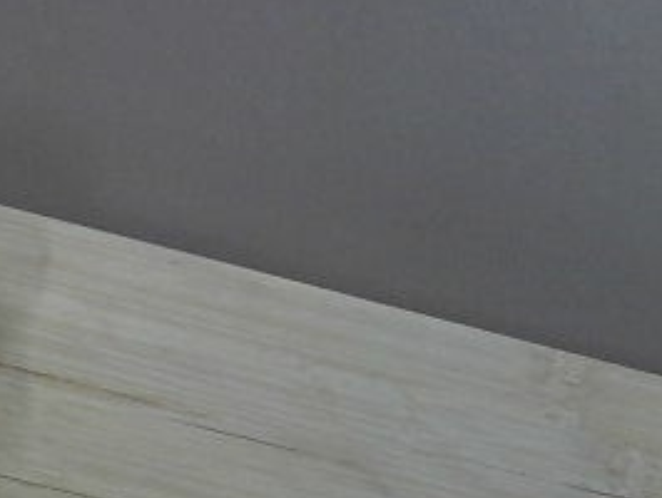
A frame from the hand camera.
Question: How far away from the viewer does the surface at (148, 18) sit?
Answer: Around 30.3 centimetres.

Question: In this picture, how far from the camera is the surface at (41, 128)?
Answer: Its depth is about 28.8 centimetres.

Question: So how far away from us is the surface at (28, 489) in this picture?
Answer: Close to 25.8 centimetres.

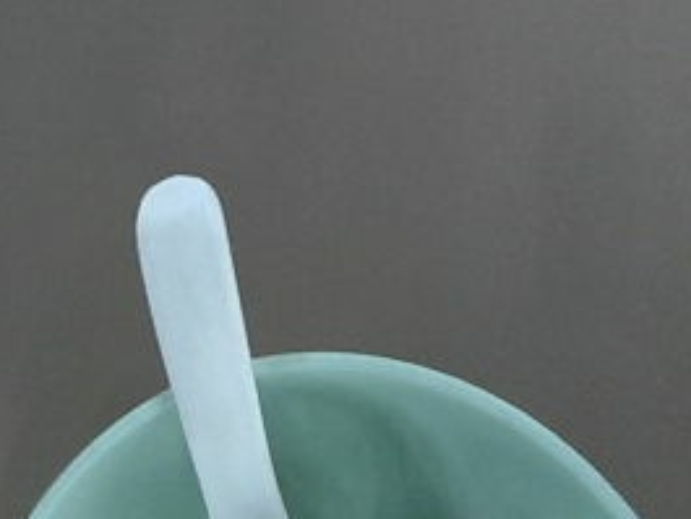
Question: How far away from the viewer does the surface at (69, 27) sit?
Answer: Around 31.6 centimetres.

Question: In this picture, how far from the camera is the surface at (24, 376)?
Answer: Its depth is about 29.5 centimetres.

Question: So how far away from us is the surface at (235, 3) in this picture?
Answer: Close to 30.9 centimetres.

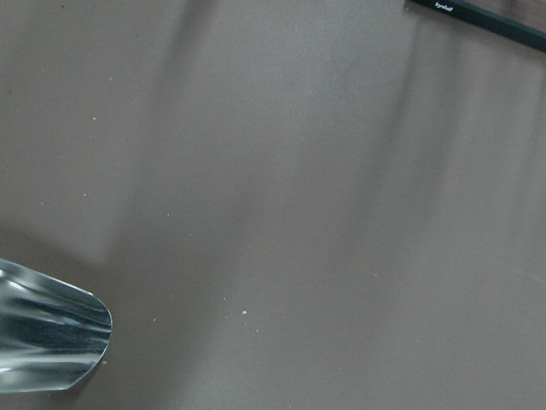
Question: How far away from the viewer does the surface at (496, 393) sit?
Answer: Around 31.7 centimetres.

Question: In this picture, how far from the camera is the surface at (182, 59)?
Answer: Its depth is about 33.9 centimetres.

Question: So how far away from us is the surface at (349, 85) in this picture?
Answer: Close to 34.2 centimetres.

